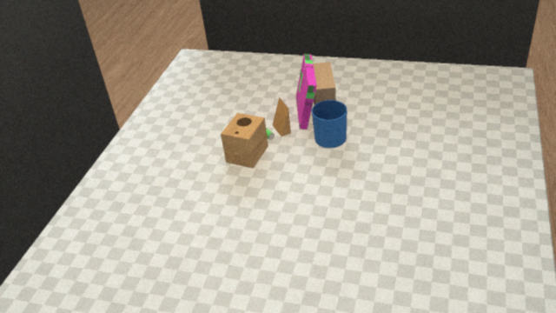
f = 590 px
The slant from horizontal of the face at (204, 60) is 0 degrees.
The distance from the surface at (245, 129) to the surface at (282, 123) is 0.097 m.
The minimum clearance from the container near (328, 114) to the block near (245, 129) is 0.081 m.
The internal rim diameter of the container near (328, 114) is 0.058 m.
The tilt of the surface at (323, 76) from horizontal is 0 degrees.
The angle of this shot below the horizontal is 39 degrees.
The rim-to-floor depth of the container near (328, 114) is 0.057 m.
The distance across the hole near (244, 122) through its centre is 0.026 m.
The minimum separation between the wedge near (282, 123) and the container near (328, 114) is 0.043 m.
